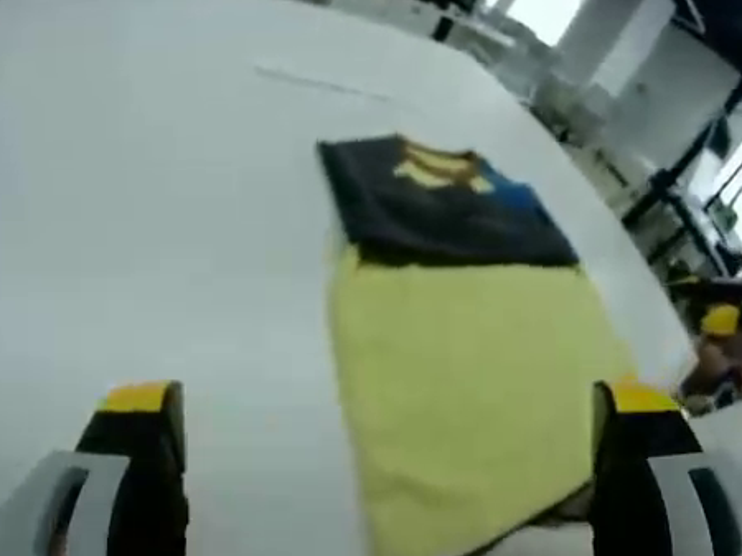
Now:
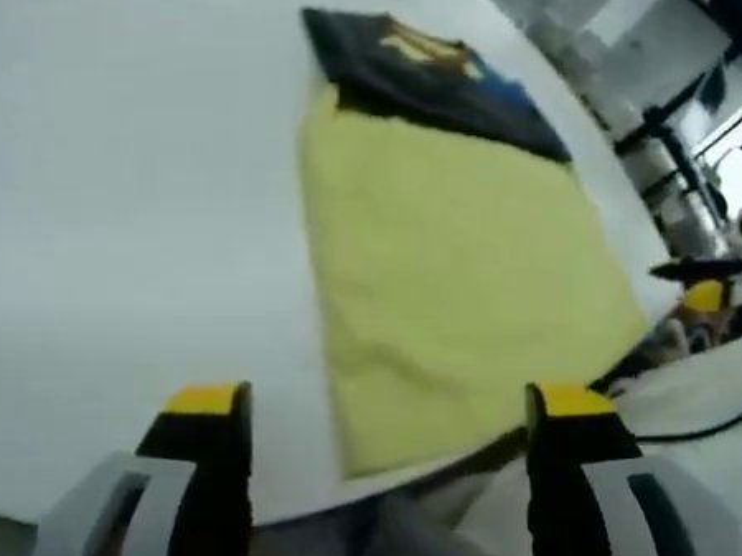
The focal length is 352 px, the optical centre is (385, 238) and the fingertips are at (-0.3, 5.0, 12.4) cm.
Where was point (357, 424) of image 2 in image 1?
[384, 528]
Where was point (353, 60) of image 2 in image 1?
[370, 205]
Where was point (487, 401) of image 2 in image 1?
[499, 509]
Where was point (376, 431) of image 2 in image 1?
[400, 536]
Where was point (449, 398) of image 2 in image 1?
[464, 508]
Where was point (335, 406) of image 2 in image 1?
[365, 508]
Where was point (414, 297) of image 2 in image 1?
[431, 435]
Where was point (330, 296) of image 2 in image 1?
[361, 441]
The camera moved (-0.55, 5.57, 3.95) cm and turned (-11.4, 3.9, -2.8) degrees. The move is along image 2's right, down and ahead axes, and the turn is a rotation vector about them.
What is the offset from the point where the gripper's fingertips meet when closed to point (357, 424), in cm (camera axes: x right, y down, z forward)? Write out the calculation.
In image 1: (384, 528)
Lens distortion: too large to triangulate
Estimated depth ~ 14.0 cm
Right of the camera ~ -1.3 cm
Down from the camera ~ 8.2 cm
Offset = (right, down, depth) - fingertips = (-1.3, 8.2, 14.0) - (-0.3, 5.0, 12.4) = (-1.0, 3.2, 1.6) cm
Between the fingers? no
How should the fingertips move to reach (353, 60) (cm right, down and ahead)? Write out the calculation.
In image 1: (370, 205)
Lens distortion: too large to triangulate
Estimated depth ~ 25.4 cm
Right of the camera ~ -2.6 cm
Down from the camera ~ -14.2 cm
Offset = (right, down, depth) - fingertips = (-2.6, -14.2, 25.4) - (-0.3, 5.0, 12.4) = (-2.3, -19.2, 13.0) cm
Between the fingers? no
